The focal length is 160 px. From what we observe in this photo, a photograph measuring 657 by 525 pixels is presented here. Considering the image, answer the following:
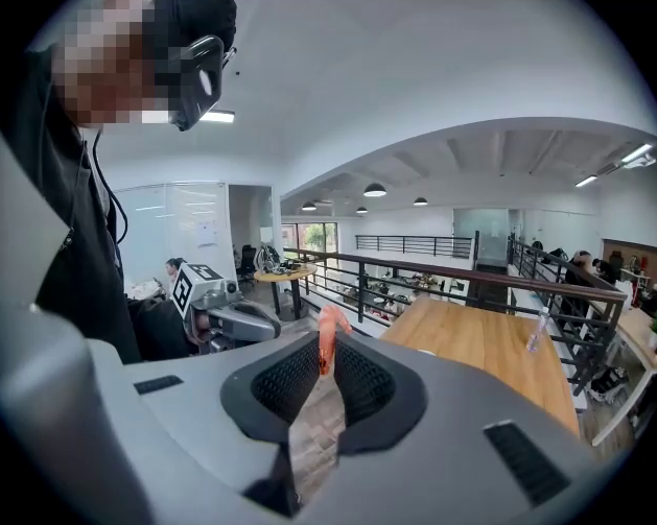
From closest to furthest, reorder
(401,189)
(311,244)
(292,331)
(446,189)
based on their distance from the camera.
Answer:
(292,331) < (446,189) < (401,189) < (311,244)

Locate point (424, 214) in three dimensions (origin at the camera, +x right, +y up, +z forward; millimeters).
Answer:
(3515, 1756, 5141)

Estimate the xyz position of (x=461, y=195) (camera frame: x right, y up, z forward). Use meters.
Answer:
(4.091, 2.059, 3.823)

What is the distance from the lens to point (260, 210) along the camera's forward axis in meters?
3.026

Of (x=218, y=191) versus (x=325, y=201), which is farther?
(x=325, y=201)

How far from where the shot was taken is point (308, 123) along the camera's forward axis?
5.961 ft

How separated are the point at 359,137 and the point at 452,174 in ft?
14.927

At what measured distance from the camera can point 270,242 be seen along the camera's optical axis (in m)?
2.926

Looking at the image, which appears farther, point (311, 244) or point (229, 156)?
point (311, 244)

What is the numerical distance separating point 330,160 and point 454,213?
5090mm

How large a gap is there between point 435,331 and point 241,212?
16.300 ft

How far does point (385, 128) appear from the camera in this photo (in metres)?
1.063

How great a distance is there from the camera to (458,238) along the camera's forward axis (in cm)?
432.1

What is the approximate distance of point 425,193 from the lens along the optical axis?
460.6 cm

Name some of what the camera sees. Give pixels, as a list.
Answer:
- shrimp [326,323]

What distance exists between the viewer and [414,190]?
484.4cm

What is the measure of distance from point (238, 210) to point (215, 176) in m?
2.316

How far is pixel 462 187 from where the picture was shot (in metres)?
3.673
